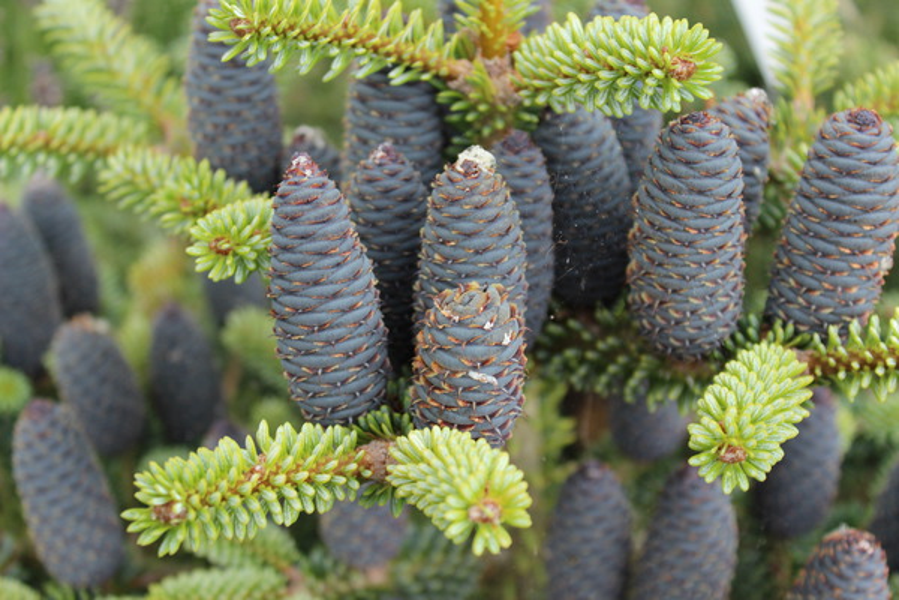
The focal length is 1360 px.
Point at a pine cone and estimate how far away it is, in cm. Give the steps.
Pixel: (325, 302)
Edges: (298, 155), (346, 422)
Size in pixels = √((346 − 298)² + (422 − 155)²) = 271 px
Actual size ≈ 5.8 cm
Depth = focal length × actual size / size in pixels = 1360 × 5.8 / 271 = 29.1 cm
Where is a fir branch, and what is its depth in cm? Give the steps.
Pixel: (243, 485)
Edges: (126, 518), (360, 452)
Size in pixels = √((360 − 126)² + (518 − 452)²) = 243 px
Actual size ≈ 5.0 cm
Depth = focal length × actual size / size in pixels = 1360 × 5.0 / 243 = 28.0 cm
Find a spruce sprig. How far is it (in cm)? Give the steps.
Pixel: (618, 65)
Edges: (517, 68), (718, 65)
Size in pixels = √((718 − 517)² + (68 − 65)²) = 201 px
Actual size ≈ 4.4 cm
Depth = focal length × actual size / size in pixels = 1360 × 4.4 / 201 = 29.8 cm
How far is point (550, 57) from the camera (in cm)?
30.5
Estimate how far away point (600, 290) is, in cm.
34.3
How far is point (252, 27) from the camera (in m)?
0.296
